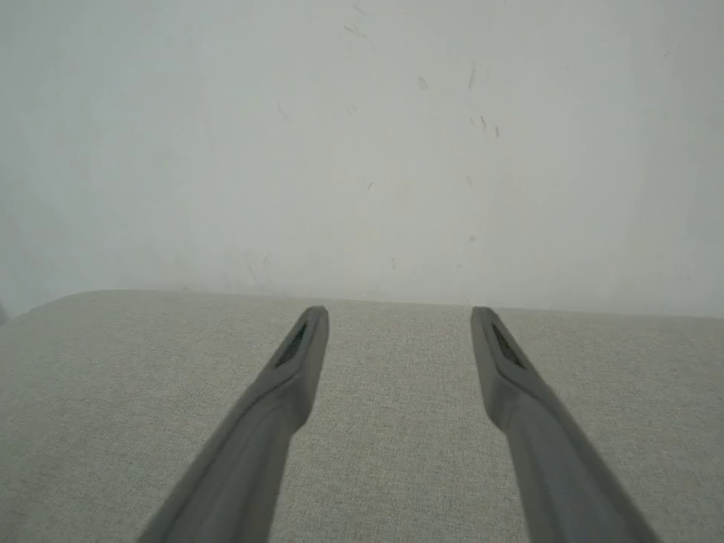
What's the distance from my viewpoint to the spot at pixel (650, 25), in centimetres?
about 37.0 centimetres
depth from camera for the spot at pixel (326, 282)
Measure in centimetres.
about 65.5 centimetres
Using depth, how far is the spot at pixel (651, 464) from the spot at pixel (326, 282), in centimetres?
about 51.2 centimetres
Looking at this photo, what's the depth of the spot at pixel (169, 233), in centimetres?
about 69.9 centimetres
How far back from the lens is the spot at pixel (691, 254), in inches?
about 18.2 inches
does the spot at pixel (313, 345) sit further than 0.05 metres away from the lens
yep
